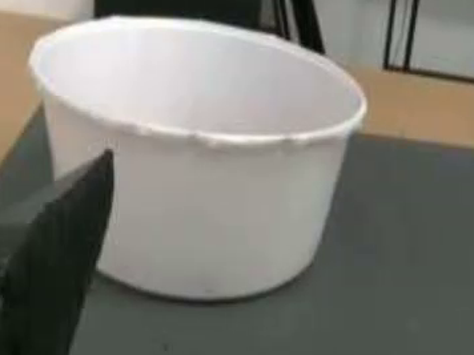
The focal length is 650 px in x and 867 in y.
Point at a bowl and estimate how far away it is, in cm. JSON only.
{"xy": [199, 152], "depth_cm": 35.6}
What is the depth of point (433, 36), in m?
3.33
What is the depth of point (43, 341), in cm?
9.9
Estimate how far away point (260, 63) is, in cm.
54.8
